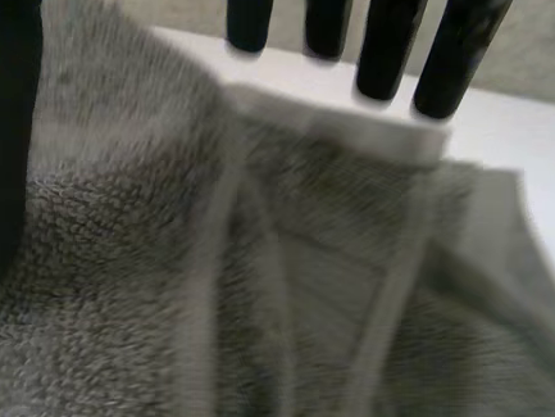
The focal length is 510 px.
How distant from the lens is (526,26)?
550mm

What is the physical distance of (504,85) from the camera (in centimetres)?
58.1

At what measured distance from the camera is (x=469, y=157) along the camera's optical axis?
445mm

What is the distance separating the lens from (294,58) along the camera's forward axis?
645 millimetres

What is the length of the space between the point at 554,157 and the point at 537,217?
0.368 ft

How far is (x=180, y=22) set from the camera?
730 millimetres

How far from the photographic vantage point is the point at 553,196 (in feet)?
1.320

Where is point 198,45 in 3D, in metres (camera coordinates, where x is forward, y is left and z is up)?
(0.674, 0.107, 0.218)

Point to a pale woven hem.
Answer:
(205, 336)

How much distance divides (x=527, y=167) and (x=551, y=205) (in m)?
0.057

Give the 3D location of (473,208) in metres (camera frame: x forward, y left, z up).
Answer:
(0.231, -0.086, 0.000)

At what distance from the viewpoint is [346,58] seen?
2.107 feet

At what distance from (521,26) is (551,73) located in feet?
0.196

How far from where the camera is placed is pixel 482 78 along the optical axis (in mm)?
587
